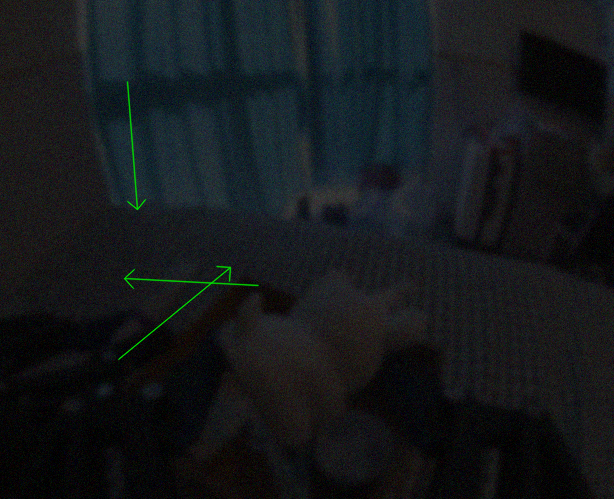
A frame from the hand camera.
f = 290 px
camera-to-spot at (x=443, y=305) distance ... 14.7 inches
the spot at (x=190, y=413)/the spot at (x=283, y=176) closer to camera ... The spot at (x=190, y=413)
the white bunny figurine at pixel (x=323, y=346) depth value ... 3.7 inches
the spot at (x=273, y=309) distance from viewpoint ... 12.3 inches
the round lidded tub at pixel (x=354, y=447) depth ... 7.4 inches
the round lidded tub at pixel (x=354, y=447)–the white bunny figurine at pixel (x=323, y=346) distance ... 6.1 inches
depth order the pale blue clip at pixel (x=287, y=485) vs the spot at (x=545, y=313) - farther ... The spot at (x=545, y=313)
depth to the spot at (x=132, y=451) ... 1.9 inches
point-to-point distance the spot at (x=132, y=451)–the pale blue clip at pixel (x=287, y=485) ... 7.7 inches
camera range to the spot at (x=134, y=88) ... 30.4 inches
